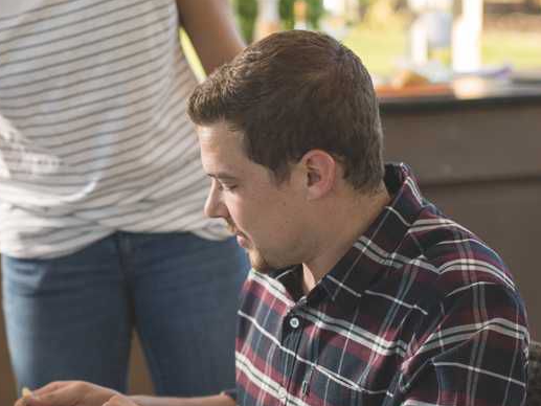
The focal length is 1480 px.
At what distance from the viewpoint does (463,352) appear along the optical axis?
1436mm

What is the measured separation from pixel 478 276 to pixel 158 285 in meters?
0.93

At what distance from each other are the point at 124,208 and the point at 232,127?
0.78m

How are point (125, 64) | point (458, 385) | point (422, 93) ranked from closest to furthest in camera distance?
1. point (458, 385)
2. point (125, 64)
3. point (422, 93)

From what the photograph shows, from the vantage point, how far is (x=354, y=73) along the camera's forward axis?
1.54 metres

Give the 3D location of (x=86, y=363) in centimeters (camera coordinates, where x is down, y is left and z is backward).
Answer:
(25, 29, -233)

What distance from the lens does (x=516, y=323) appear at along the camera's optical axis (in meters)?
1.45

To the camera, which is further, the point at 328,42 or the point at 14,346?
the point at 14,346

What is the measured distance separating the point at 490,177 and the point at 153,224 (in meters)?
1.63

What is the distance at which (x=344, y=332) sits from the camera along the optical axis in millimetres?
1590

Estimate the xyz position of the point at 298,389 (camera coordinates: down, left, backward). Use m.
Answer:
(0.21, -0.03, -1.65)

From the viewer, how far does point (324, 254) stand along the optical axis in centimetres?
163

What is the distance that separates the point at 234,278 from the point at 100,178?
28 centimetres

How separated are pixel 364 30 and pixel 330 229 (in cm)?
742

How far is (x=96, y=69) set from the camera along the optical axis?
227 cm

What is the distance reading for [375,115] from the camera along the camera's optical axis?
5.14ft

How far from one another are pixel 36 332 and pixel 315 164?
0.94 meters

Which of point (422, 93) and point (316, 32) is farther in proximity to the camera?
point (422, 93)

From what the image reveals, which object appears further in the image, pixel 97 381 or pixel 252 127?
pixel 97 381

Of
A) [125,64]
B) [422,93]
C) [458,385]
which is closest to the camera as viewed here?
[458,385]

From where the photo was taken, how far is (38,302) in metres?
2.35

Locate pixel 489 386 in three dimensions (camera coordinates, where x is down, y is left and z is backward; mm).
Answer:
(173, -206, -1426)

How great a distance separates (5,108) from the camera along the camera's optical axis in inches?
90.8
